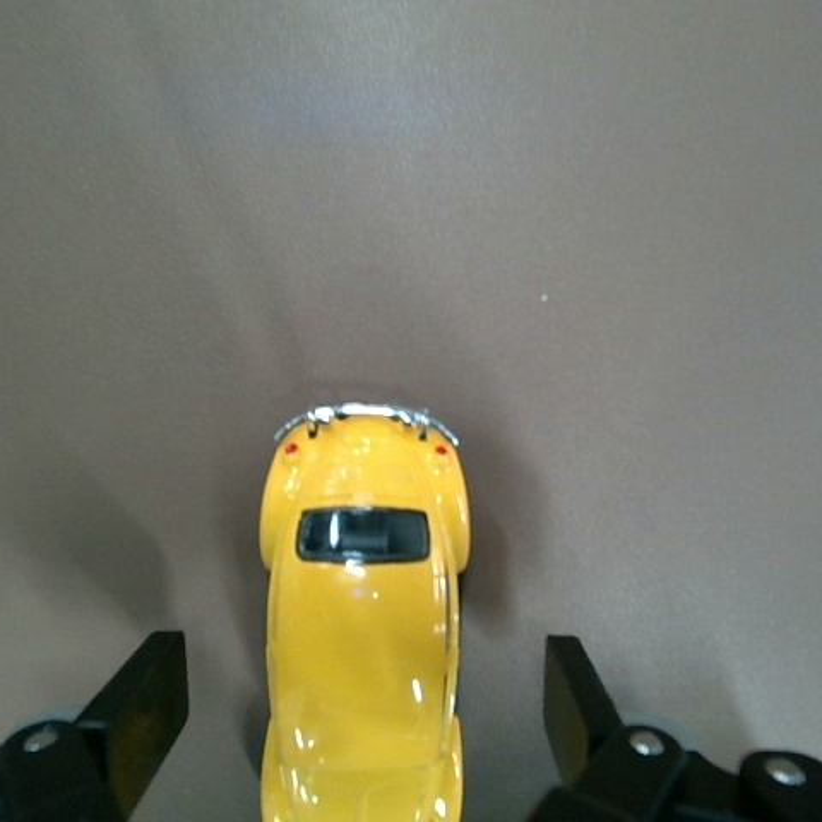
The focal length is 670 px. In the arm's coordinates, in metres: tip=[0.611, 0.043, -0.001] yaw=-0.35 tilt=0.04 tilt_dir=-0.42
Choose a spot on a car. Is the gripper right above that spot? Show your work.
Car: at (362, 636)
Where the gripper would land: (371, 655)
Error right in the picture ≈ -0.001 m
Error up in the picture ≈ 0.019 m
Picture right, in the arm's axes = (cos(yaw), sin(yaw)) = (cos(-0.35), sin(-0.35)) = (0.939, -0.343)
Picture up, in the arm's axes = (-sin(yaw), cos(yaw)) = (0.343, 0.939)
Move = error right × picture right + error up × picture up = -0.001 × (0.939, -0.343) + 0.019 × (0.343, 0.939) = (0.006, 0.018) m
Target = tip + move = (0.611, 0.043) + (0.006, 0.018) = (0.617, 0.061) m
Length of the move = √(0.006² + 0.018²) = 0.019 m
Lined up (within 0.02 m)? 0.019 < 0.02, so yes
